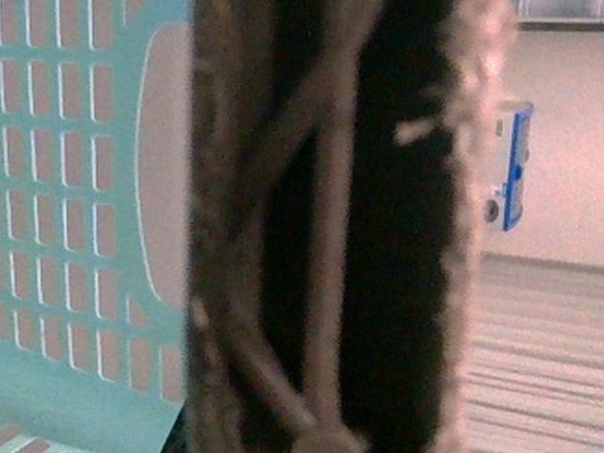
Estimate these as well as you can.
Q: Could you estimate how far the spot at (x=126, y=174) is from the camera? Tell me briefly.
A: About 27 cm from the camera.
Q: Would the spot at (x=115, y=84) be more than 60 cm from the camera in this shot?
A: no
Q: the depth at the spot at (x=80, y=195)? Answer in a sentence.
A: The spot at (x=80, y=195) sits about 28 cm away.
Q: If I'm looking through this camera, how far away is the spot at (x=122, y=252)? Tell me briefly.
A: Somewhere near 28 cm.
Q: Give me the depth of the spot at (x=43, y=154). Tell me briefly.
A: Maybe 29 cm.
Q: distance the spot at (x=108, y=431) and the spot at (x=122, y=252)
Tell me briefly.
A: About 7 cm.
